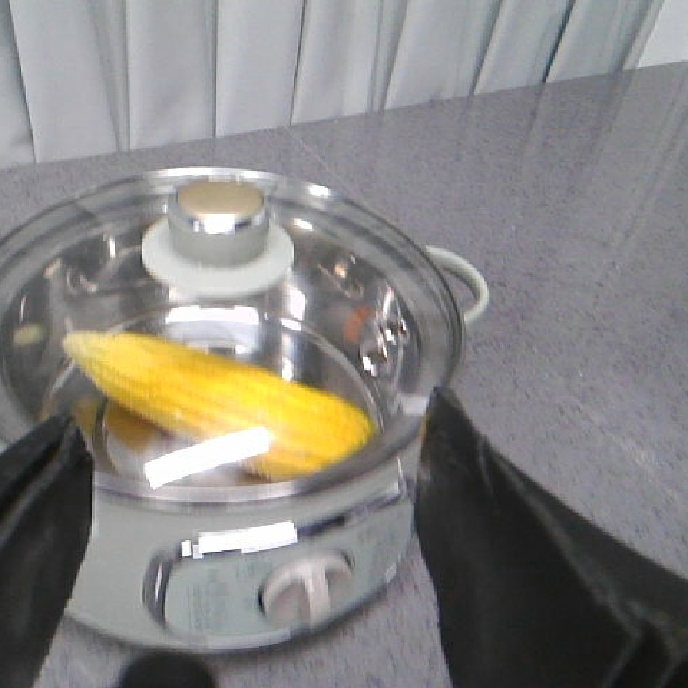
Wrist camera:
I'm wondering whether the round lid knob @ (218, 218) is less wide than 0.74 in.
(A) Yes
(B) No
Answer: B
